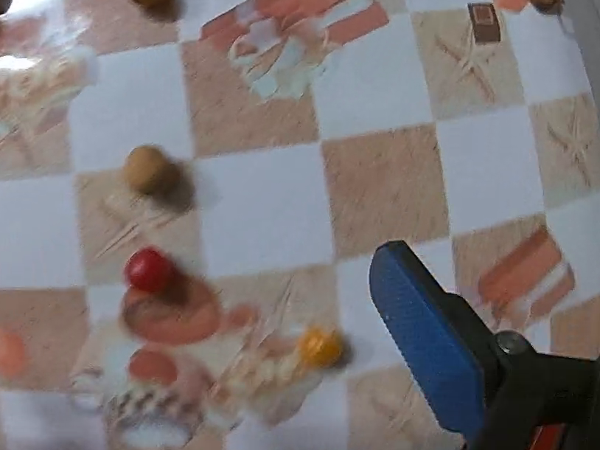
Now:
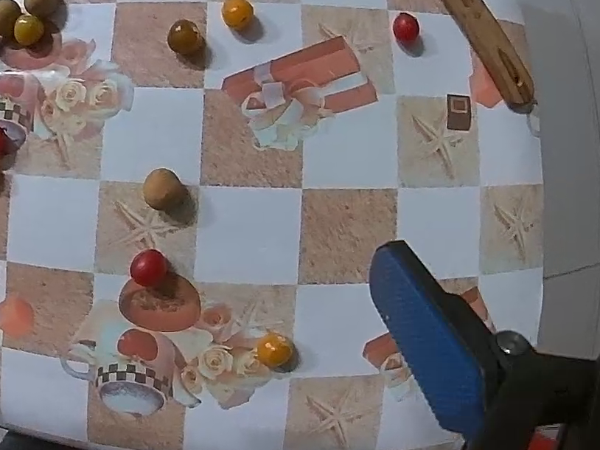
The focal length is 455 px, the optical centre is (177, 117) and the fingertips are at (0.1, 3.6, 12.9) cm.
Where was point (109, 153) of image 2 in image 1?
[79, 139]
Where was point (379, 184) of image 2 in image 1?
[412, 121]
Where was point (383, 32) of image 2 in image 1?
out of view
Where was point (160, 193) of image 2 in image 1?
[146, 175]
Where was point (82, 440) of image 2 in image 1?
out of view
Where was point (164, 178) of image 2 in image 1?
[147, 157]
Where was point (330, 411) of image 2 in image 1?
[399, 407]
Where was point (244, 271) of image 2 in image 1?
[266, 255]
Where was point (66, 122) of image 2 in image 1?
[26, 112]
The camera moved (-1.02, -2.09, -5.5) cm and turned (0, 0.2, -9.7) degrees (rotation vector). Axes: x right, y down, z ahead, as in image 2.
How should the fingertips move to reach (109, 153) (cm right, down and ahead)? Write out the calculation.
In image 1: (79, 139)
Lens distortion: small
Corrected for the turn = (79, 139) rotated by (0, -0.2, 9.7) degrees = (75, 122)
Shift in x = 75 - 109 = -34 px
Pixels from centre = 75 - 177 = -102 px
Depth = (focal length * move right - pixels from centre * move ahead) / shift = (455 * (-1.02) - (-102) * (-5.5)) / (-34) = (-464.1 - 561) / (-34) = -1025.1 / (-34) = 30.1 cm
Right of the camera = (x - centre x) * depth / focal length = (109 - 177) * 30.1 / 455 = -4.5 cm
Down from the camera = (y - centre y) * depth / focal length = (153 - 117) * 30.1 / 455 = 2.4 cm
From the fingertips = (right, down, depth) - fingertips = (-4.5, 2.4, 30.1) - (0.1, 3.6, 12.9) = (-4.6, -1.2, 17.2) cm
Between the fingers? no
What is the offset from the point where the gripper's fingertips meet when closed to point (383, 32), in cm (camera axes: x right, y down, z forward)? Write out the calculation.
In image 1: out of view, so can't triangulate
Depth by eye: about 29.4 cm
Right of the camera: about 14.6 cm
Down from the camera: about -6.0 cm
From the fingertips = (right, down, depth) - fingertips = (14.6, -6.0, 29.4) - (0.1, 3.6, 12.9) = (14.5, -9.6, 16.5) cm
Between the fingers? no
